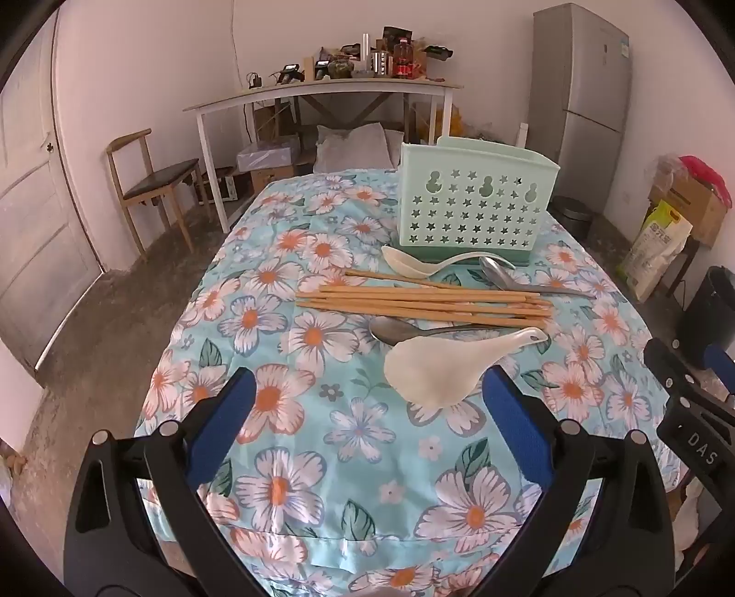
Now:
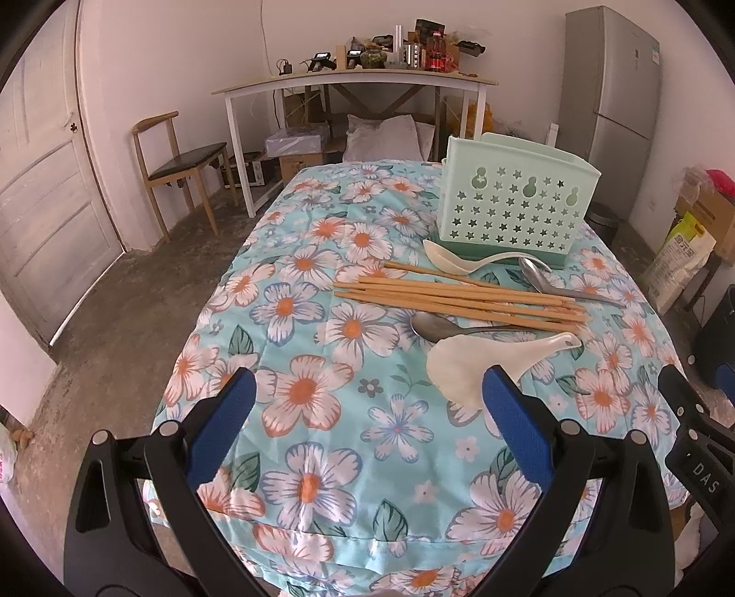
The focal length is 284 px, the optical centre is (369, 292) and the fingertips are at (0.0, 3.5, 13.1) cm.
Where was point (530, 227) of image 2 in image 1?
[490, 226]
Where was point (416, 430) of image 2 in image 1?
[378, 431]
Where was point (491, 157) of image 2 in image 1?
[445, 160]
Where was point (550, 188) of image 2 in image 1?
[507, 187]
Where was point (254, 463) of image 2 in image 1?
[226, 469]
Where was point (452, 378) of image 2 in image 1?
[411, 379]
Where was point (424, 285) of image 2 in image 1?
[383, 291]
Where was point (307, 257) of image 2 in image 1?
[270, 270]
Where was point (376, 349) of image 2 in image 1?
[336, 355]
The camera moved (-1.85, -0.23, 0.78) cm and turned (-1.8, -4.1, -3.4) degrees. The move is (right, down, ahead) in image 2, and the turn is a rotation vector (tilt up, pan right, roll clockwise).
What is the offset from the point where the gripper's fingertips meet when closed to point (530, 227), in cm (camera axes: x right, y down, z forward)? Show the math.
In image 1: (490, 226)
Lens distortion: too large to triangulate
Depth: about 28.2 cm
Right of the camera: about 18.6 cm
Down from the camera: about -7.5 cm
Offset = (right, down, depth) - fingertips = (18.6, -7.5, 28.2) - (0.0, 3.5, 13.1) = (18.6, -11.0, 15.1) cm
Would closing now pinch that exact spot? no
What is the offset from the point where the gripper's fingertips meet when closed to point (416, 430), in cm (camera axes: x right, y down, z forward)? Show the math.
In image 1: (378, 431)
Lens distortion: too large to triangulate
Depth: about 17.2 cm
Right of the camera: about 3.2 cm
Down from the camera: about 9.3 cm
Offset = (right, down, depth) - fingertips = (3.2, 9.3, 17.2) - (0.0, 3.5, 13.1) = (3.2, 5.8, 4.1) cm
Would closing now pinch that exact spot? no
